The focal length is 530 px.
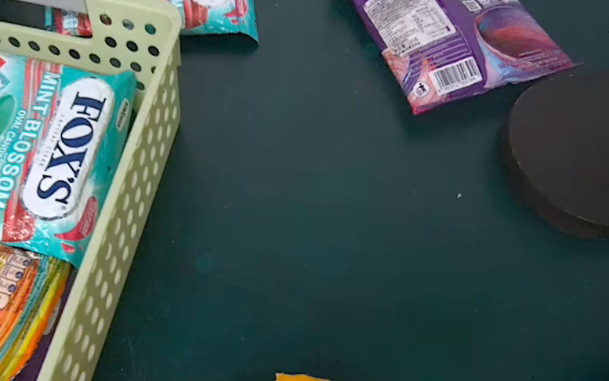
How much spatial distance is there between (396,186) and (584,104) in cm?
15.6

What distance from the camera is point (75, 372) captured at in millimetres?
256

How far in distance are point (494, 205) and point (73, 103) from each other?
0.30 m

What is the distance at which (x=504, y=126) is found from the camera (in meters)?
0.43

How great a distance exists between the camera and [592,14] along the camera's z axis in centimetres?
53.4

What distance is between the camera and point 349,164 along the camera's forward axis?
0.41 meters

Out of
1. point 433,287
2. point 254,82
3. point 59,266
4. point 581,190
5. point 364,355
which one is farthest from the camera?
point 254,82

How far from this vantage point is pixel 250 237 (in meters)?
0.36

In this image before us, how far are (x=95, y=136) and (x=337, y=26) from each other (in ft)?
0.79

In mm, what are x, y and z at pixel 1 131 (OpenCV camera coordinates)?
(-193, -35, 322)

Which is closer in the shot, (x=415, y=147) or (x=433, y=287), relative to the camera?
(x=433, y=287)

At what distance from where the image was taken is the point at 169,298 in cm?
32.7

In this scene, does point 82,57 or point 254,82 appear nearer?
point 82,57

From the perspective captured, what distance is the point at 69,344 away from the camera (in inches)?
9.24

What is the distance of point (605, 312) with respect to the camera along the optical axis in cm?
36.8

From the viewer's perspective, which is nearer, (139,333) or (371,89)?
(139,333)

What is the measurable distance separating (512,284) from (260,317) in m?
0.17

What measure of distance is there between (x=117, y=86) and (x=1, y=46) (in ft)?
0.32

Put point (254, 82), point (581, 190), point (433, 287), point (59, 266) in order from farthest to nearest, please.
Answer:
point (254, 82) → point (581, 190) → point (433, 287) → point (59, 266)

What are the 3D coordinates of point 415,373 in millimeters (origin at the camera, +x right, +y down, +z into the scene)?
(67, 106, 324)

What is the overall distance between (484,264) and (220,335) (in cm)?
18.5

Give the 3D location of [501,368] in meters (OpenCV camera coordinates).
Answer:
(0.121, 0.105, 0.335)

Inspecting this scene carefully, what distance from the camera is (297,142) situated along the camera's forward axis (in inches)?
16.11
